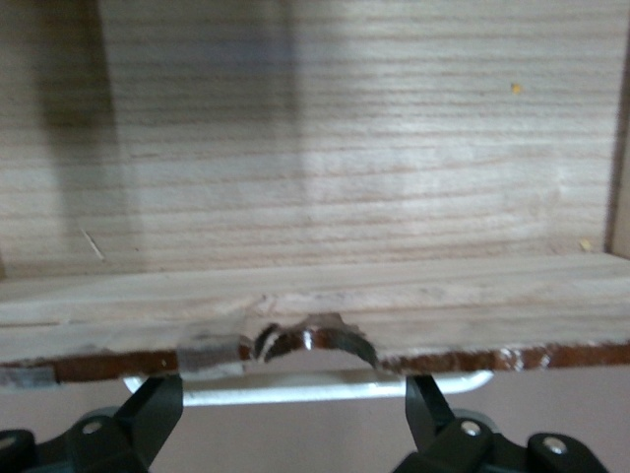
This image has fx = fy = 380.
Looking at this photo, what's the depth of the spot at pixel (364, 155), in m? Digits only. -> 0.179
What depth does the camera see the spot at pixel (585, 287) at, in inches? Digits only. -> 6.1
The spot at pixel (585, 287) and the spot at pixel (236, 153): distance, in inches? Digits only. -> 6.3
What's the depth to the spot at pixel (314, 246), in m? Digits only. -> 0.186
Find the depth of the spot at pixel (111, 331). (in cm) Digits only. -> 13.8
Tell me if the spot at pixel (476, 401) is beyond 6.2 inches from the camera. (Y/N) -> Y
